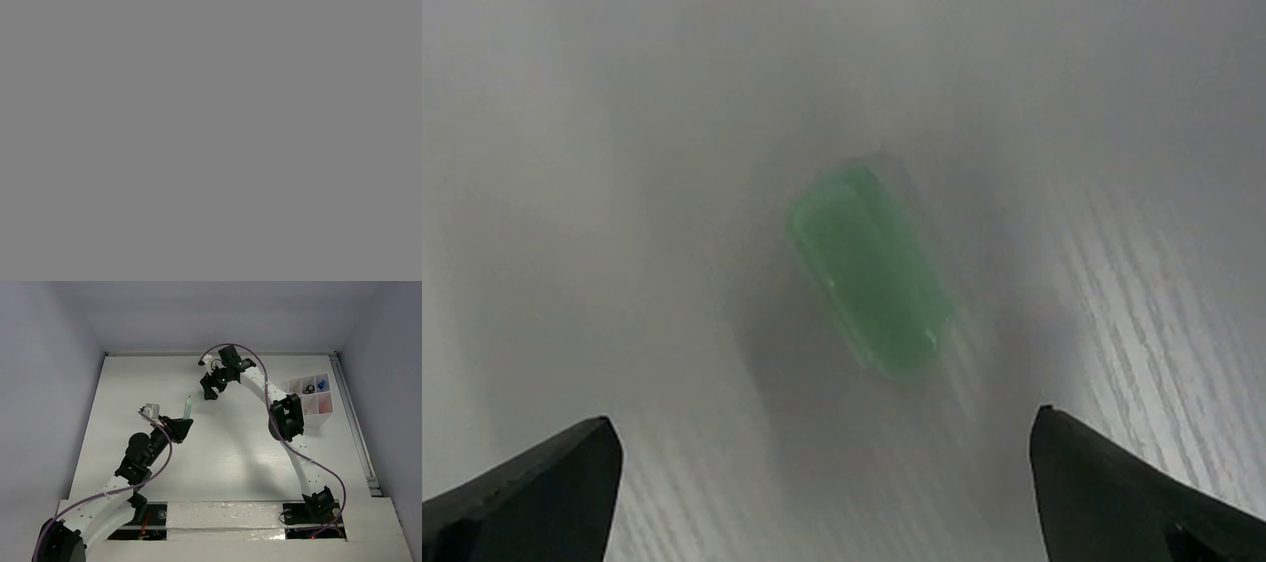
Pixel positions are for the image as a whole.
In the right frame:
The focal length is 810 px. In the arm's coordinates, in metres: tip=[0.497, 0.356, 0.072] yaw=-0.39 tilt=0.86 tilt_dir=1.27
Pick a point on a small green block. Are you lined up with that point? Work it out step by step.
Small green block: pixel (873, 262)
Where the gripper would land if lowered vertically: (846, 405)
Gap right in the image ≈ 0.008 m
Gap up in the image ≈ 0.031 m
Image right, in the arm's axes = (cos(yaw), sin(yaw)) = (cos(-0.39), sin(-0.39)) = (0.925, -0.380)
Image up, in the arm's axes = (-sin(yaw), cos(yaw)) = (0.380, 0.925)
Move = gap right · image right + gap up · image up = 0.008 · (0.925, -0.380) + 0.031 · (0.380, 0.925) = (0.019, 0.026) m
New position = tip + move = (0.497, 0.356) + (0.019, 0.026) = (0.516, 0.382) m
Length of the move = √(0.019² + 0.026²) = 0.032 m
Lined up (within 0.02 m)? 0.032 ≥ 0.02, so no
